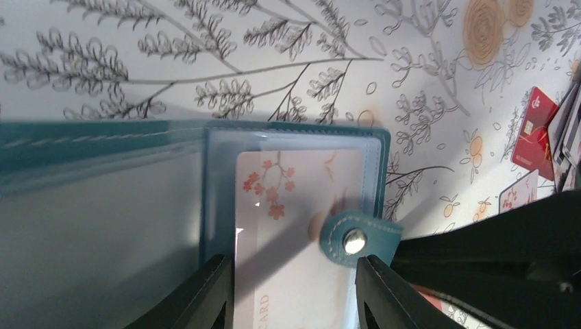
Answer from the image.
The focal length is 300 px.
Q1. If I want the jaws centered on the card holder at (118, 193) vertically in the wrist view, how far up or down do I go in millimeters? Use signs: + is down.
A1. -28

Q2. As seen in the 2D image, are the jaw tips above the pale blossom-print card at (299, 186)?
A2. no

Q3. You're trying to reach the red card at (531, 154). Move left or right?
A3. right

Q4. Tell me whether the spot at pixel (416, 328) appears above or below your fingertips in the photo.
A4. below

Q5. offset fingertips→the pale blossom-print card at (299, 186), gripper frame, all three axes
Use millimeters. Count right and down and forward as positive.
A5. [+1, -17, +25]

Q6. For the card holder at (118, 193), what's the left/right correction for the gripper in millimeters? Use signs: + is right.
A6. -52

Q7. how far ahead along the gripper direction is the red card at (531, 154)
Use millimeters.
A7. 130

